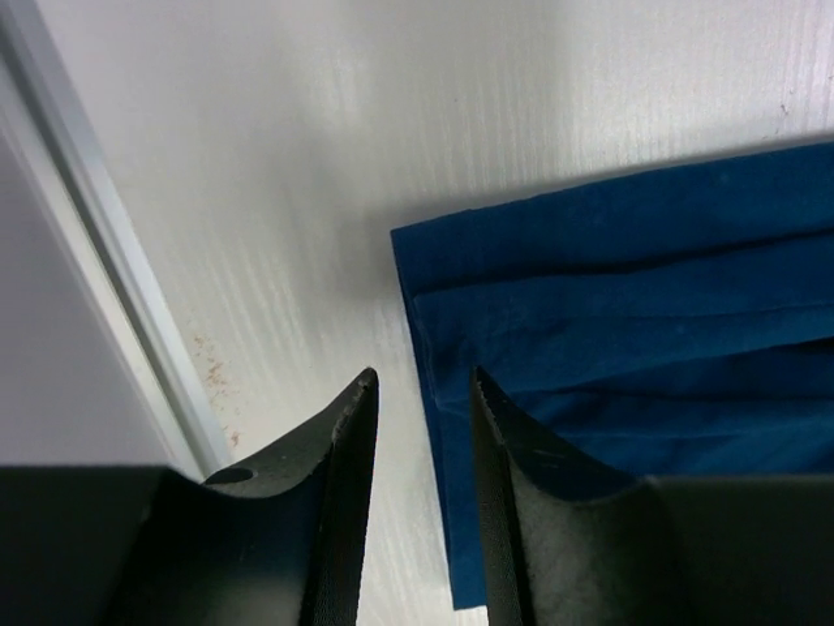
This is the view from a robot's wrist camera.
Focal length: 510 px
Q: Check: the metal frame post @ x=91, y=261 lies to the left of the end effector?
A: yes
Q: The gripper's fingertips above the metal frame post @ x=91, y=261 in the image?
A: no
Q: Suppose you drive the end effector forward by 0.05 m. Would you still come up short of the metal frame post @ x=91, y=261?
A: yes
